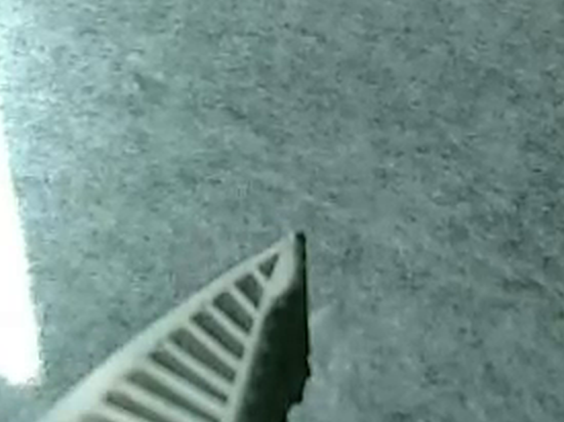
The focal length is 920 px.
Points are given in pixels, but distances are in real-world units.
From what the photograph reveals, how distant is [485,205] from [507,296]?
3.8 centimetres

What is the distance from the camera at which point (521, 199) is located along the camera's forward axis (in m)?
0.344

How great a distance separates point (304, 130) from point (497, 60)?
3.79 inches

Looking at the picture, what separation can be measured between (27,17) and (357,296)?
0.163m

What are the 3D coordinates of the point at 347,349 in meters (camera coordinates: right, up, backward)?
(0.021, -0.044, -0.301)

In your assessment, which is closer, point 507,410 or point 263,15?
point 507,410

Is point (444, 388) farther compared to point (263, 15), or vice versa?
point (263, 15)

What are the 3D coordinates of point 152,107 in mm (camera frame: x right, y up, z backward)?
(-46, 38, -342)

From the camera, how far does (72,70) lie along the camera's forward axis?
346 mm

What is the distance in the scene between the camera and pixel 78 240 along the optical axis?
0.308 m

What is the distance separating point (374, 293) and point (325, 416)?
0.153 feet

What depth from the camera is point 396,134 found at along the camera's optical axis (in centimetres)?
35.4

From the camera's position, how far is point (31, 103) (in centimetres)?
33.6

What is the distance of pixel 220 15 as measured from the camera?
37.3 cm

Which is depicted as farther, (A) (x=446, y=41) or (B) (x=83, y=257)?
(A) (x=446, y=41)

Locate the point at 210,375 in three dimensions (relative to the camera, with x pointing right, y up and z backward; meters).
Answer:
(-0.007, -0.017, -0.099)

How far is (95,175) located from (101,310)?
0.052 meters

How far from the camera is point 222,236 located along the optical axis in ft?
1.040

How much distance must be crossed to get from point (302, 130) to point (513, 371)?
0.117m

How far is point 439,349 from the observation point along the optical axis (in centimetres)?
30.6

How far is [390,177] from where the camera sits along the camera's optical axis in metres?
0.342
